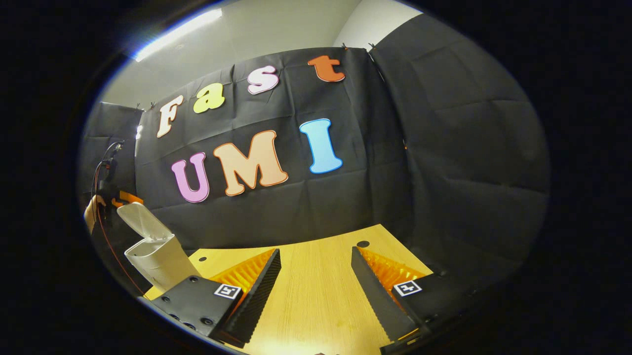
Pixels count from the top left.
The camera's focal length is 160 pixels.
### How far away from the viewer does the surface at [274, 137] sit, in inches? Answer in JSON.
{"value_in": 29.6}

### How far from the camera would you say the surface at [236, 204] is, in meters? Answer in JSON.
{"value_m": 0.788}

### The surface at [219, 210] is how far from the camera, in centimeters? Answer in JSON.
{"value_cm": 78.9}

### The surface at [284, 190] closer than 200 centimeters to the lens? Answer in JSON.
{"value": true}

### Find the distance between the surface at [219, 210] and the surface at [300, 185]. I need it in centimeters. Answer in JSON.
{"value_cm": 47.3}

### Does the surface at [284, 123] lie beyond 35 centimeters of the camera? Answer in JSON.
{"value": true}

